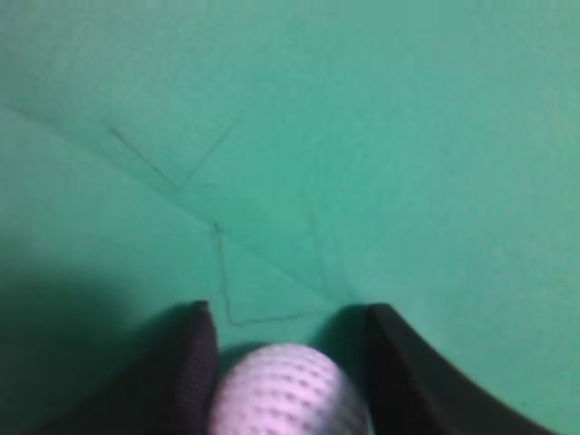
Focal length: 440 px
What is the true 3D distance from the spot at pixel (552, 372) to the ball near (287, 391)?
8.2cm
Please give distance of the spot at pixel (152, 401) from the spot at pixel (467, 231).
10.5cm
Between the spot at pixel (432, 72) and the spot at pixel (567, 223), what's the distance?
6.2cm
